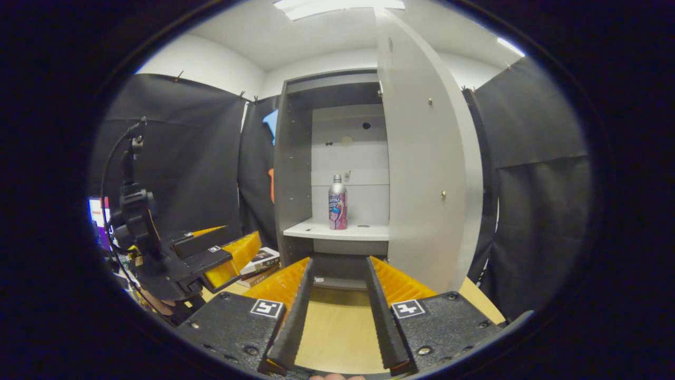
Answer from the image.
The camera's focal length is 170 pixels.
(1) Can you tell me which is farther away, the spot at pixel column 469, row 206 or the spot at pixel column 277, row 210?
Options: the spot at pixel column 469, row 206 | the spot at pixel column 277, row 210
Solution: the spot at pixel column 277, row 210
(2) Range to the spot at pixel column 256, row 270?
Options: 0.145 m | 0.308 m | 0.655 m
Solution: 0.655 m
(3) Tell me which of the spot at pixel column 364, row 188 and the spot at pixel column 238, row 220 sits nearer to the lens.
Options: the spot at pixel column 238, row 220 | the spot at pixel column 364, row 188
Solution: the spot at pixel column 364, row 188
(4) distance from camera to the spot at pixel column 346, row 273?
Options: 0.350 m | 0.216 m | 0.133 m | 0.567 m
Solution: 0.567 m
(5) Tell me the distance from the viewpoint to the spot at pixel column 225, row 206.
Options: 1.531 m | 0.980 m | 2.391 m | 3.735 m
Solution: 0.980 m
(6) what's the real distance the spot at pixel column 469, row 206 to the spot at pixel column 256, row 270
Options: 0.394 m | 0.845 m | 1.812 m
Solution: 0.845 m
